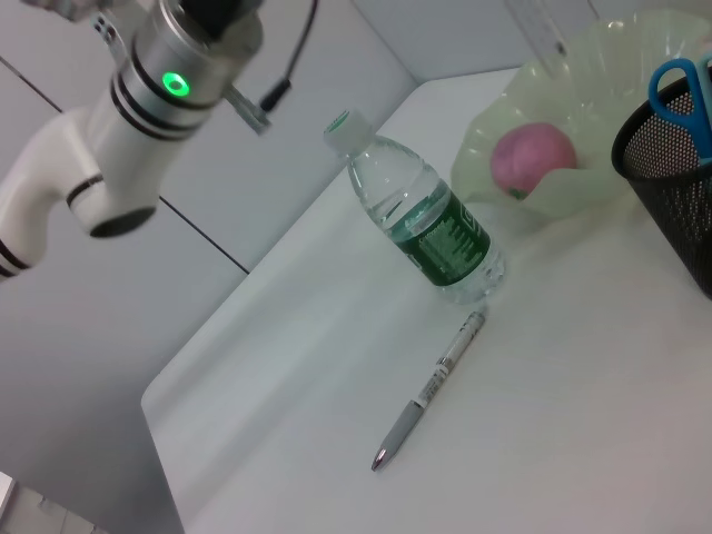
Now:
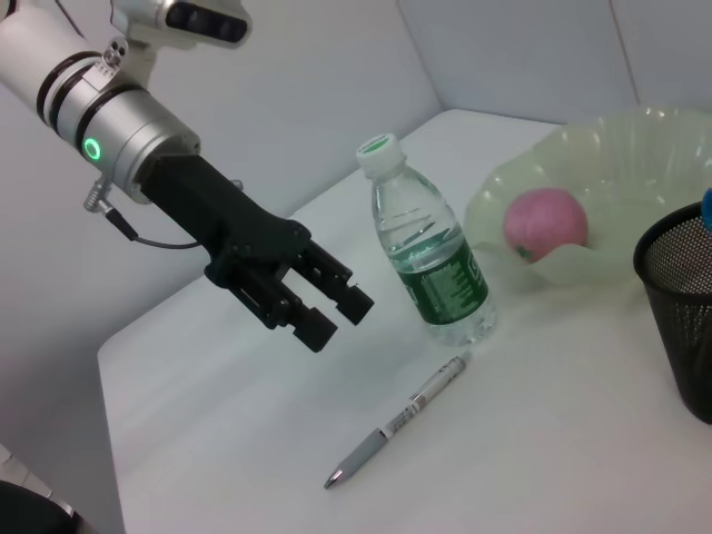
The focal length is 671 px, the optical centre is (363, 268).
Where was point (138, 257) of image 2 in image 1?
[155, 300]
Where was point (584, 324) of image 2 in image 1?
[592, 247]
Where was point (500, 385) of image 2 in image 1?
[521, 328]
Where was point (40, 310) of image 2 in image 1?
[74, 374]
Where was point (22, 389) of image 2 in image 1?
[76, 454]
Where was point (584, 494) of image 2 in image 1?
[624, 410]
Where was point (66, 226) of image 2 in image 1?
[78, 286]
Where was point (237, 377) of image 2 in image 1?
[271, 389]
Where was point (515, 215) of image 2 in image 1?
[499, 159]
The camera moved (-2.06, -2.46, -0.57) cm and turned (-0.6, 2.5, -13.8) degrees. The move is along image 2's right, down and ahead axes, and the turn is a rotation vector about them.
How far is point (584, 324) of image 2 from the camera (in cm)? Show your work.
In image 1: (592, 247)
Lens distortion: small
Corrected for the turn = (592, 247) rotated by (0.6, -2.5, 13.8) degrees = (559, 291)
Parallax in y = 291 - 324 = -33 px
Pixels from centre = 291 - 268 = 23 px
Depth = (focal length · move down - pixels from centre · move ahead) / parallax = (671 · (-2.46) - 23 · (-0.57)) / (-33) = (-1650.66 - (-13.11)) / (-33) = -1637.55 / (-33) = 49.6 cm
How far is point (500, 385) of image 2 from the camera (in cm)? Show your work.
In image 1: (521, 328)
Lens distortion: small
Corrected for the turn = (521, 328) rotated by (0.6, -2.5, 13.8) degrees = (473, 353)
Parallax in y = 353 - 385 = -32 px
Pixels from centre = 353 - 268 = 85 px
Depth = (focal length · move down - pixels from centre · move ahead) / parallax = (671 · (-2.46) - 85 · (-0.57)) / (-32) = (-1650.66 - (-48.45)) / (-32) = -1602.21 / (-32) = 50.1 cm
